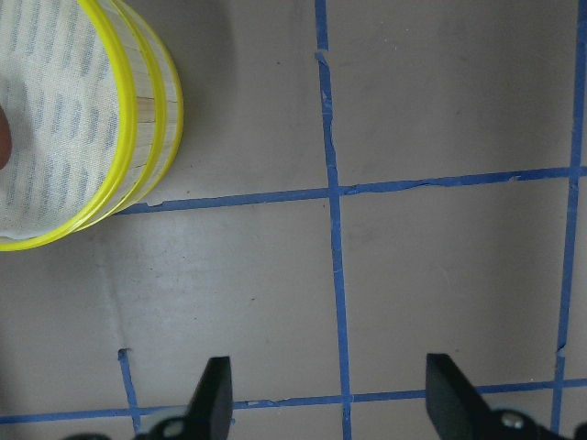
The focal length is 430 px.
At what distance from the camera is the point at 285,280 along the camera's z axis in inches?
17.64

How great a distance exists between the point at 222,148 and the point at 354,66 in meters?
0.15

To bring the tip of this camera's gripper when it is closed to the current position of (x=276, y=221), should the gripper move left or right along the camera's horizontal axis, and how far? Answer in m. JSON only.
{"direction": "left", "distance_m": 0.031}

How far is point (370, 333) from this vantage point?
46.0 cm

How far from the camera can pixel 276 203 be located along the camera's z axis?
1.406ft

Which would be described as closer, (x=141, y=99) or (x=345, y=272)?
(x=141, y=99)

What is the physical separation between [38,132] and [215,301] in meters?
0.23

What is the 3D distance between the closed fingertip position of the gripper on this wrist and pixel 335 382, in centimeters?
34.0

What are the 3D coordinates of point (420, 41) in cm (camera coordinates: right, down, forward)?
(11.4, -16.3, 39.0)

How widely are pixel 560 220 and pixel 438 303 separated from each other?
147 mm

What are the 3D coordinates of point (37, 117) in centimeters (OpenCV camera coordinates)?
(-20.0, -7.9, 32.9)

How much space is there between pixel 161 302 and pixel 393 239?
25.3 centimetres

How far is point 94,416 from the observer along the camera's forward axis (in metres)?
0.49

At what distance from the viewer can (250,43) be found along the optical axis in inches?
15.49

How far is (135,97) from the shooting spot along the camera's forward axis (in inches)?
11.70

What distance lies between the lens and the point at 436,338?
1.509 ft

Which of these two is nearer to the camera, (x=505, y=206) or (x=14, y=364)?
(x=505, y=206)

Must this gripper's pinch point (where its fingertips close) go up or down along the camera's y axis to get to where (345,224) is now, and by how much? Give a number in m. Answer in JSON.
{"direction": "up", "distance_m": 0.054}

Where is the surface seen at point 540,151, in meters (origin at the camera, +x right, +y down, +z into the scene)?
(0.236, -0.066, 0.411)

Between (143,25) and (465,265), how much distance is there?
1.242ft

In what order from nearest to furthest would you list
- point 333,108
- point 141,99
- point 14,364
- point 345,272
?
point 141,99 → point 333,108 → point 345,272 → point 14,364

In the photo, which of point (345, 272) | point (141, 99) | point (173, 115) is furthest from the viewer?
point (345, 272)

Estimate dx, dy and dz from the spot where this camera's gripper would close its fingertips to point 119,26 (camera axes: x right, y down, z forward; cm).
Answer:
(-13.3, -19.2, 13.5)

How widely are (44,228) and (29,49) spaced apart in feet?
0.45

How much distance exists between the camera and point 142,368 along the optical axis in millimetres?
478

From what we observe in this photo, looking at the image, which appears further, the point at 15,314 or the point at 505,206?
the point at 15,314

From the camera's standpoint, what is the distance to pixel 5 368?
48.2cm
